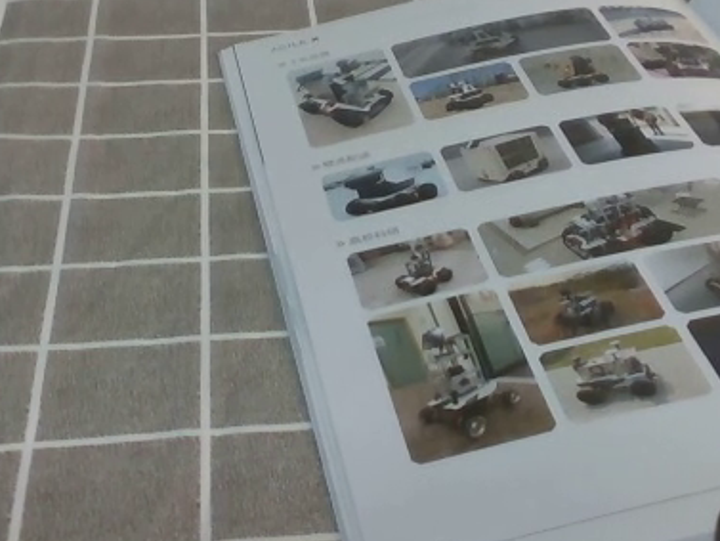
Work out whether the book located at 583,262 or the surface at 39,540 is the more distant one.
book located at 583,262
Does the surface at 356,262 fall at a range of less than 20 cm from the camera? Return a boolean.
false
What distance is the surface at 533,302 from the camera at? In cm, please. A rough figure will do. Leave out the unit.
35
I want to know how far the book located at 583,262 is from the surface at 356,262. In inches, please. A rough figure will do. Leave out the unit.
3
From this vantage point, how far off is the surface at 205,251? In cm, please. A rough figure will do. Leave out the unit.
39
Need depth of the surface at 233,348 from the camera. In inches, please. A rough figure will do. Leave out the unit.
14
